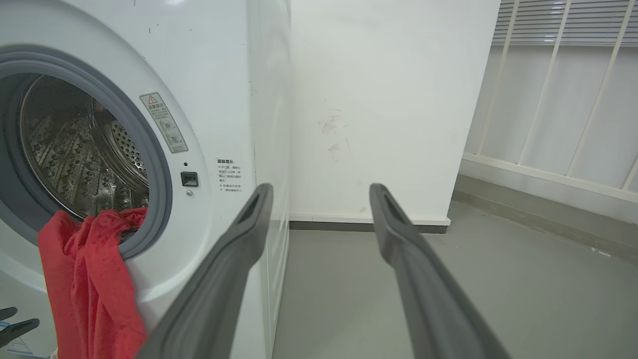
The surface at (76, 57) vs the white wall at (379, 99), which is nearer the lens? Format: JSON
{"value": "surface at (76, 57)"}

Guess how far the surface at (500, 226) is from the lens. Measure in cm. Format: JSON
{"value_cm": 119.4}

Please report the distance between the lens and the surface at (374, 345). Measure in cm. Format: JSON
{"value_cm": 62.3}

